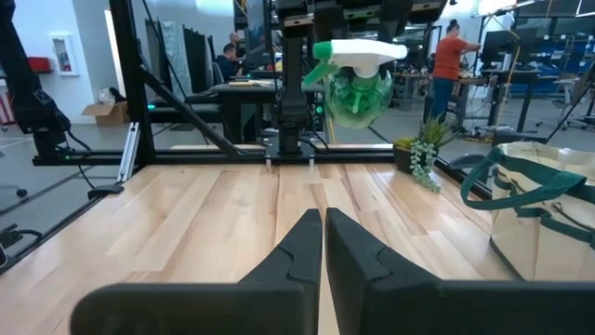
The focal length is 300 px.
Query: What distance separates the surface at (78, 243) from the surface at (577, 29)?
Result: Roughly 631.5 centimeters
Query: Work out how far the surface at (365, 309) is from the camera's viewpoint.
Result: Roughly 6.5 centimeters
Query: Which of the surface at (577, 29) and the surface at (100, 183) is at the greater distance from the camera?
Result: The surface at (577, 29)
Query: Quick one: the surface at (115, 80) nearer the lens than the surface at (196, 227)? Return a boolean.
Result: False
